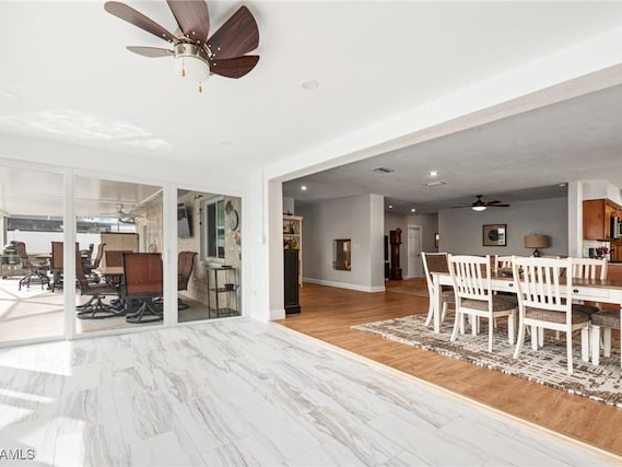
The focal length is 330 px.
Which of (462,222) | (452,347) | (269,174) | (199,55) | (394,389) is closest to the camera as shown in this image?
(199,55)

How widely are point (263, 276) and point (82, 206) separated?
2663 millimetres

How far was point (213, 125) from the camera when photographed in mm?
3386

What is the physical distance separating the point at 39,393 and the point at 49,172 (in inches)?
107

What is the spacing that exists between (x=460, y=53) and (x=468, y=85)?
49 cm

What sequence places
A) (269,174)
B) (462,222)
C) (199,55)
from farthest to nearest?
1. (462,222)
2. (269,174)
3. (199,55)

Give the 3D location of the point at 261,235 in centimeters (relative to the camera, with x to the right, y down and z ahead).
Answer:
(-80, 4, 524)

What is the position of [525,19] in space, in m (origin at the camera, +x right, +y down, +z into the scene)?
(1.19, -1.19, 1.82)

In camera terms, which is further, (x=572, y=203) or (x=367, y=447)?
(x=572, y=203)

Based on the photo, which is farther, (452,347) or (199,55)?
(452,347)

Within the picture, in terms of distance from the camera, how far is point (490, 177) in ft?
20.1

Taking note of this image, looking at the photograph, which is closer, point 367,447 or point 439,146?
point 367,447

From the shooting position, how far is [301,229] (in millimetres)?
9303

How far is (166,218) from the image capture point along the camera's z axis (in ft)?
15.7

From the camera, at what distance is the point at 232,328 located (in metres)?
4.72

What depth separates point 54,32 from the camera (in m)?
1.90

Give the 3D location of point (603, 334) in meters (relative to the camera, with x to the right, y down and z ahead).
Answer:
(3.18, 1.09, 3.56)

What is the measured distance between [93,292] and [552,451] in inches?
198

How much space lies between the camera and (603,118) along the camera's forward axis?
3.32 meters

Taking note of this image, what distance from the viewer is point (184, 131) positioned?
141 inches

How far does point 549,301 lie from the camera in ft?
10.4

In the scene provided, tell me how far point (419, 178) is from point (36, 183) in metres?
5.95

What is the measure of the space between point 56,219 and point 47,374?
79.9 inches
